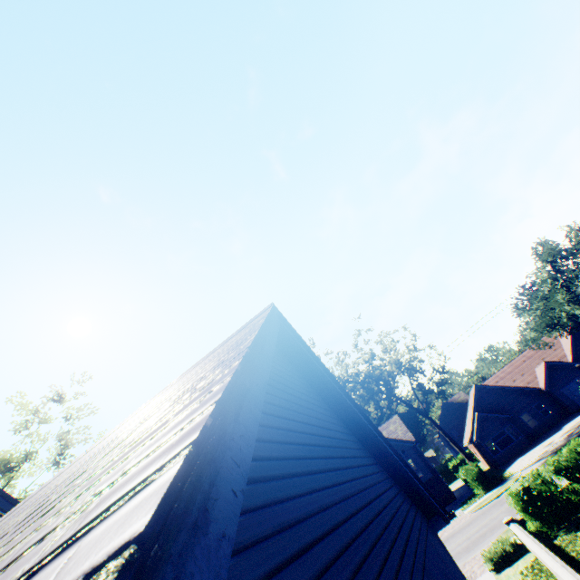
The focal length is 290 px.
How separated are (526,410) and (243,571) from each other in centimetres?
4571

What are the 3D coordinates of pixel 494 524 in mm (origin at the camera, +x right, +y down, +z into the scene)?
(12497, 14326, 17734)

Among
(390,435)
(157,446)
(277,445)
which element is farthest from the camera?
(390,435)

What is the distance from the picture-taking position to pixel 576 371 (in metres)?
33.6

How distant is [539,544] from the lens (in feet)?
32.5

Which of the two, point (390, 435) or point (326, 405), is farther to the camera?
point (390, 435)

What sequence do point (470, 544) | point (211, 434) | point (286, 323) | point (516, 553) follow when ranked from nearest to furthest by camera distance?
1. point (211, 434)
2. point (286, 323)
3. point (516, 553)
4. point (470, 544)

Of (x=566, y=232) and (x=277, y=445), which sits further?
(x=566, y=232)

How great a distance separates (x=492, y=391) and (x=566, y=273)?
16257 mm

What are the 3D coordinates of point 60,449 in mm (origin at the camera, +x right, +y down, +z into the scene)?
(-17280, 11963, 21812)

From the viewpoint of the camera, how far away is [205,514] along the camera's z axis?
93 cm

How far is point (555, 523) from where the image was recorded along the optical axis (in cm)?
1180

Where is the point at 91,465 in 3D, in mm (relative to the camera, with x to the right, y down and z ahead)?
(-1894, 1677, 2773)

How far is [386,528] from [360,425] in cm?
249

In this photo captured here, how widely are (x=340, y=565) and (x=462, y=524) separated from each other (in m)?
28.8

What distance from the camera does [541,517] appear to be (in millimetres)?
12070

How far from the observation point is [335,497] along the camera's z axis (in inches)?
122

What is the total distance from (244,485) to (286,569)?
1004 millimetres

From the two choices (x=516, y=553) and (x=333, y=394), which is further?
(x=516, y=553)

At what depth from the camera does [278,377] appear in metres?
4.38

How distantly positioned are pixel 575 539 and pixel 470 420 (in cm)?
3003

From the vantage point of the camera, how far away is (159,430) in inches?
67.0

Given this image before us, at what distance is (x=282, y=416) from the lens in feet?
11.1
